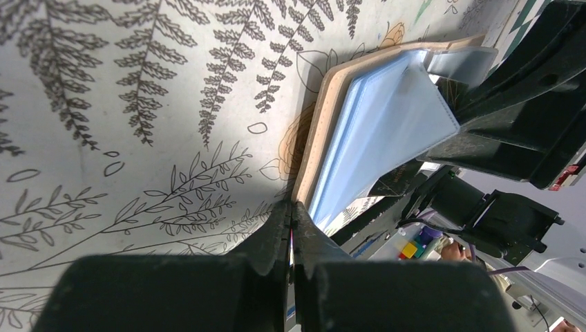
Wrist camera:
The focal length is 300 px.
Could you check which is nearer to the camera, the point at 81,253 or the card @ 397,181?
The point at 81,253
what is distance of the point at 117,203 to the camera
0.080m
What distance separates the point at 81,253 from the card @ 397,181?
0.186m
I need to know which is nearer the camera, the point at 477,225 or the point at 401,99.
The point at 401,99
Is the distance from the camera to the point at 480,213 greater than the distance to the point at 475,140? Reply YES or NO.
YES
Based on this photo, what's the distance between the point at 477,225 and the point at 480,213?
0.019m
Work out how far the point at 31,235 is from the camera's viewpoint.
0.069m
